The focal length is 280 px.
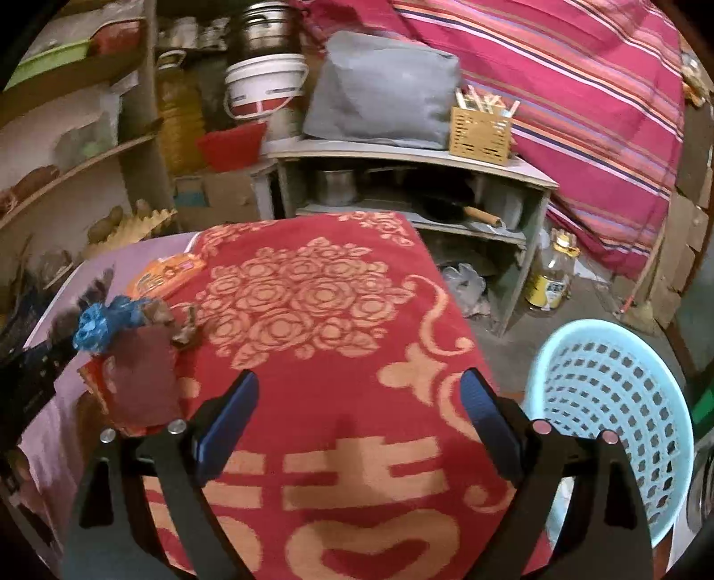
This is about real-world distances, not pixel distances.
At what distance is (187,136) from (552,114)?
1.278m

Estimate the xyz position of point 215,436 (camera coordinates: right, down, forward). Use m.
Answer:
(-0.045, 0.045, 0.070)

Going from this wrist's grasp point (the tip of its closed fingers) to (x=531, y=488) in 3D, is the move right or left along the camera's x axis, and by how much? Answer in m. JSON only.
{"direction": "right", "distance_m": 0.042}

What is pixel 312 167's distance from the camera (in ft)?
2.578

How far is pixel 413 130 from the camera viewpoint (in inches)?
24.71

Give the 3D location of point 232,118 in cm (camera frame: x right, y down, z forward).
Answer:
(-43.7, -60.9, 74.1)

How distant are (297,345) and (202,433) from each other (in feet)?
0.528

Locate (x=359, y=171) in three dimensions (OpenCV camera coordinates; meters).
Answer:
(0.005, -0.373, 0.792)

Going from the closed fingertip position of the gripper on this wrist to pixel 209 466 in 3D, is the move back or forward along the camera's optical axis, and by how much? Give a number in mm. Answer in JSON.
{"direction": "back", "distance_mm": 68}

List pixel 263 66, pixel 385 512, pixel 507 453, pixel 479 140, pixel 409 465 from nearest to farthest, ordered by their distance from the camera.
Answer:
pixel 507 453 → pixel 385 512 → pixel 409 465 → pixel 479 140 → pixel 263 66

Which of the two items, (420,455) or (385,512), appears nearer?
(385,512)

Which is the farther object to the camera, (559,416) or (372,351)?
(559,416)

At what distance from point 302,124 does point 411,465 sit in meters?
1.012

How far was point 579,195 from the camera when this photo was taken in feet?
2.572

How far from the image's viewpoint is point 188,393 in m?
0.184

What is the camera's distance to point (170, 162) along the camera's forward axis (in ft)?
2.153

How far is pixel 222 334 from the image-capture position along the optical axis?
0.776 feet

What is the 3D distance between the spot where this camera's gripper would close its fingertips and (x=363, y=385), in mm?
74

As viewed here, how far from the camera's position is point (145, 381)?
0.155m

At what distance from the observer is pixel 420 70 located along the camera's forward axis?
0.518 metres

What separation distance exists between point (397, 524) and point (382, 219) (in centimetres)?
37.4

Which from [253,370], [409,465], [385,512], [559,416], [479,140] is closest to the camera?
[385,512]

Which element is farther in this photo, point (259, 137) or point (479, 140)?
point (259, 137)

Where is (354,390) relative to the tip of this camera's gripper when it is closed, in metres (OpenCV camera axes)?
(-0.004, 0.035, 0.064)

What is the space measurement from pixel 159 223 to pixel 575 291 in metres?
1.713

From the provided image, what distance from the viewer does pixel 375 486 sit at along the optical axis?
0.446 ft

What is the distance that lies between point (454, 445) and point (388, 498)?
0.181 ft
